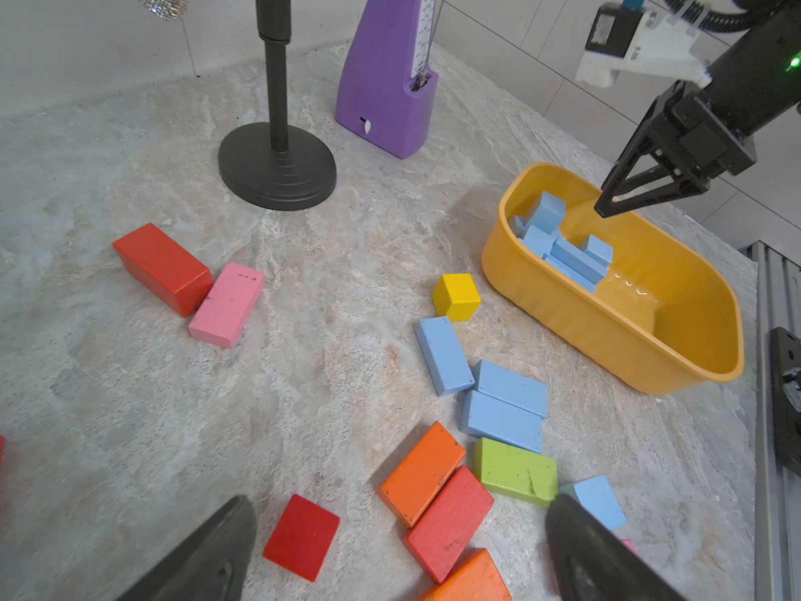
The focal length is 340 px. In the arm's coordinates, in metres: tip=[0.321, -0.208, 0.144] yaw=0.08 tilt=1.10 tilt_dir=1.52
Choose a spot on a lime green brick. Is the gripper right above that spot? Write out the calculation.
Lime green brick: at (515, 472)
Spot straight below the gripper: (351, 537)
Offset right in the image ≈ 0.106 m
Offset up in the image ≈ 0.035 m
Image right, in the arm's axes = (cos(yaw), sin(yaw)) = (cos(0.08), sin(0.08)) = (0.997, 0.080)
Image up, in the arm's axes = (-sin(yaw), cos(yaw)) = (-0.080, 0.997)
Move = offset right × image right + offset up × image up = 0.106 × (0.997, 0.080) + 0.035 × (-0.080, 0.997) = (0.103, 0.043) m
Goal = tip + move = (0.321, -0.208) + (0.103, 0.043) = (0.424, -0.165) m
Distance to move = √(0.103² + 0.043²) = 0.112 m
Lined up (within 0.02 m)? 0.112 ≥ 0.02, so no
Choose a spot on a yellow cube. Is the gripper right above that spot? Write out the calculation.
Yellow cube: at (455, 297)
Spot straight below the gripper: (351, 537)
Offset right in the image ≈ 0.068 m
Offset up in the image ≈ 0.154 m
Image right, in the arm's axes = (cos(yaw), sin(yaw)) = (cos(0.08), sin(0.08)) = (0.997, 0.080)
Image up, in the arm's axes = (-sin(yaw), cos(yaw)) = (-0.080, 0.997)
Move = offset right × image right + offset up × image up = 0.068 × (0.997, 0.080) + 0.154 × (-0.080, 0.997) = (0.055, 0.159) m
Goal = tip + move = (0.321, -0.208) + (0.055, 0.159) = (0.376, -0.049) m
Distance to move = √(0.055² + 0.159²) = 0.168 m
Lined up (within 0.02 m)? 0.168 ≥ 0.02, so no
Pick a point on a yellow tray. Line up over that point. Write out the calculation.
Yellow tray: at (659, 322)
Spot straight below the gripper: (351, 537)
Offset right in the image ≈ 0.317 m
Offset up in the image ≈ 0.187 m
Image right, in the arm's axes = (cos(yaw), sin(yaw)) = (cos(0.08), sin(0.08)) = (0.997, 0.080)
Image up, in the arm's axes = (-sin(yaw), cos(yaw)) = (-0.080, 0.997)
Move = offset right × image right + offset up × image up = 0.317 × (0.997, 0.080) + 0.187 × (-0.080, 0.997) = (0.301, 0.212) m
Goal = tip + move = (0.321, -0.208) + (0.301, 0.212) = (0.622, 0.004) m
Distance to move = √(0.301² + 0.212²) = 0.368 m
Lined up to begin with (within 0.02 m)? 0.368 ≥ 0.02, so no
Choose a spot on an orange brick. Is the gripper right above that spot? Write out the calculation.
Orange brick: at (408, 491)
Spot straight below the gripper: (351, 537)
Offset right in the image ≈ 0.031 m
Offset up in the image ≈ 0.022 m
Image right, in the arm's axes = (cos(yaw), sin(yaw)) = (cos(0.08), sin(0.08)) = (0.997, 0.080)
Image up, in the arm's axes = (-sin(yaw), cos(yaw)) = (-0.080, 0.997)
Move = offset right × image right + offset up × image up = 0.031 × (0.997, 0.080) + 0.022 × (-0.080, 0.997) = (0.029, 0.024) m
Goal = tip + move = (0.321, -0.208) + (0.029, 0.024) = (0.350, -0.184) m
Distance to move = √(0.029² + 0.024²) = 0.038 m
Lined up (within 0.02 m)? 0.038 ≥ 0.02, so no
